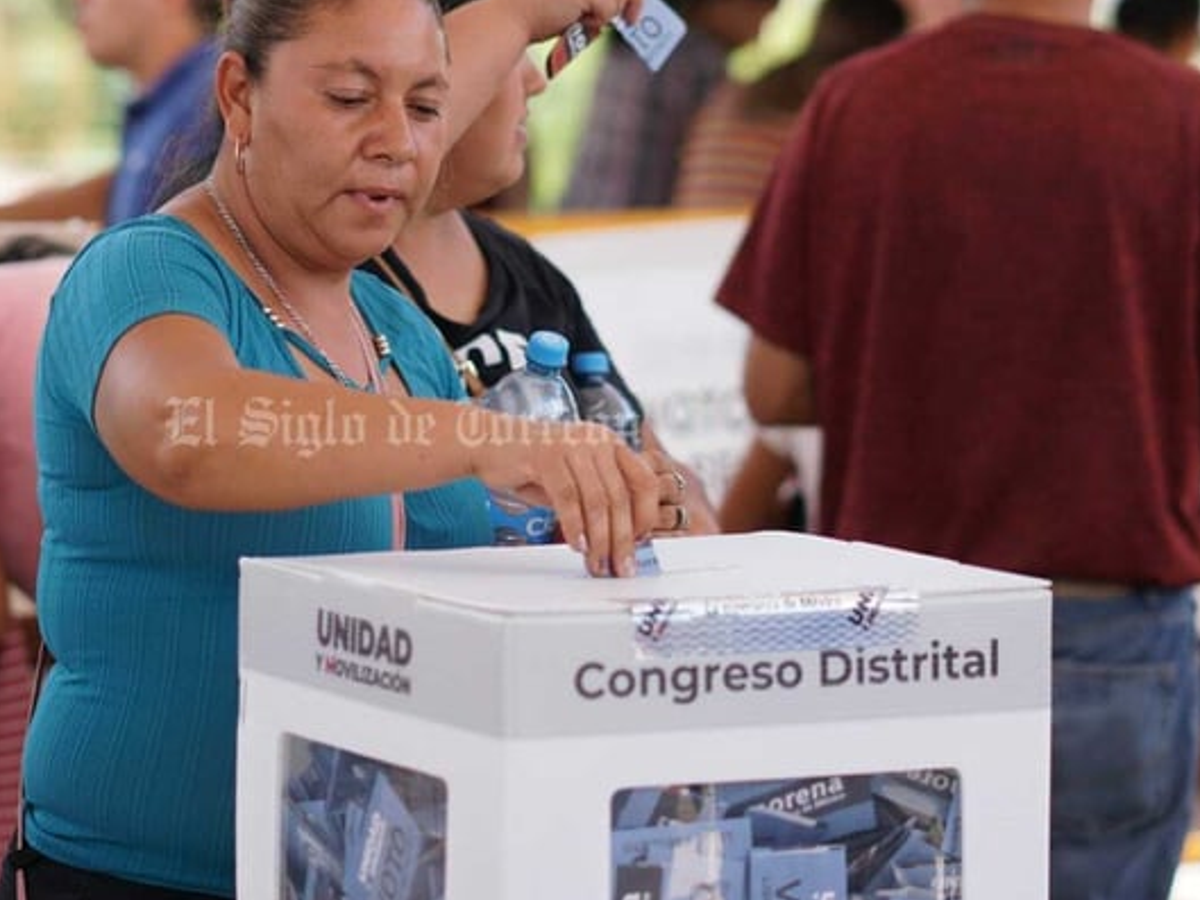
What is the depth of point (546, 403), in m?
4.765
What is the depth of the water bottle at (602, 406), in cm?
520.9
